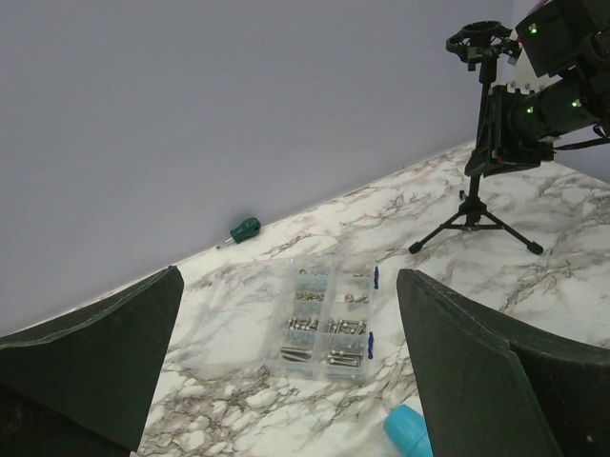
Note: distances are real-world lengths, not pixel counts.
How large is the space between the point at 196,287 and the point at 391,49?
0.560 m

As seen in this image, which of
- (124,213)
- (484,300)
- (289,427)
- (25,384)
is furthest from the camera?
(124,213)

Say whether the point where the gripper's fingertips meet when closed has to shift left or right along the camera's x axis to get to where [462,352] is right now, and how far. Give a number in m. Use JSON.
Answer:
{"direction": "right", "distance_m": 0.044}

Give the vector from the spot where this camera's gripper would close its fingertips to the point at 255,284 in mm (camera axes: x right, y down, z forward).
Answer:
(-82, 68, 487)

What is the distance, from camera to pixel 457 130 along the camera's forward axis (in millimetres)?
868

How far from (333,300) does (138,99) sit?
1.385 feet

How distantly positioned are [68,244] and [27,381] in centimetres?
65.3

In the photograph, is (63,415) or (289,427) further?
(289,427)

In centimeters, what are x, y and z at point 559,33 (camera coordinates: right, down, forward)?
(23.9, -18.9, 35.0)

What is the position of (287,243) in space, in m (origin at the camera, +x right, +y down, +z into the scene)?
(-0.038, 0.019, 0.708)

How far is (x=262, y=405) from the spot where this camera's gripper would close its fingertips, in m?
0.380

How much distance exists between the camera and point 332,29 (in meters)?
0.624

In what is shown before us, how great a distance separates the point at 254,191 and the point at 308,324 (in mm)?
293

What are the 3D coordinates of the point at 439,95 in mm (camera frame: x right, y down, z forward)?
(282, -293, 792)

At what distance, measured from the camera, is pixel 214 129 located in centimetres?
62.6

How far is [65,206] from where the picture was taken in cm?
58.7

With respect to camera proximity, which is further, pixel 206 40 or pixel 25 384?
pixel 206 40

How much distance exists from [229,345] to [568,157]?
0.769 m

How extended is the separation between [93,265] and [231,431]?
0.399 metres

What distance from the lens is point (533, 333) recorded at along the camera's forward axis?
8.3 cm

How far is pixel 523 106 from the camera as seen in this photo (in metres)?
0.426

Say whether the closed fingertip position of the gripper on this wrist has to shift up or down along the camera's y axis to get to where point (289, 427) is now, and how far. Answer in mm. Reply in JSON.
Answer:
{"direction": "down", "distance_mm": 212}

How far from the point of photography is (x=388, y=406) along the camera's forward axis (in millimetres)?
442

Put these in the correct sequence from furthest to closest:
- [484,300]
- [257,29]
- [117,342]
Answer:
[257,29] > [484,300] > [117,342]

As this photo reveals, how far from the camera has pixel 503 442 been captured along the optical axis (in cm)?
7.3

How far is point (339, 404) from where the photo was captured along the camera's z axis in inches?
17.81
